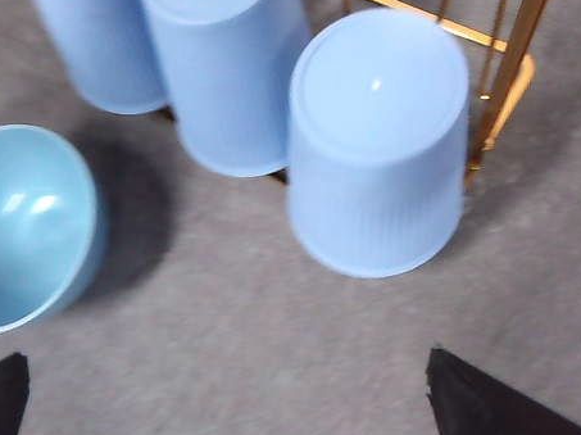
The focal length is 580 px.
Query: Q: lateral offset of the bowl at pixel (x=1, y=227) from the end effector's fingertips. Report lengths in cm. Round it.
Result: Left: 14 centimeters
Query: Please estimate how far the bowl at pixel (x=1, y=227) lies ahead of the gripper tips along its pointing axis. Report lengths in cm. Round it.
Result: 24 centimeters
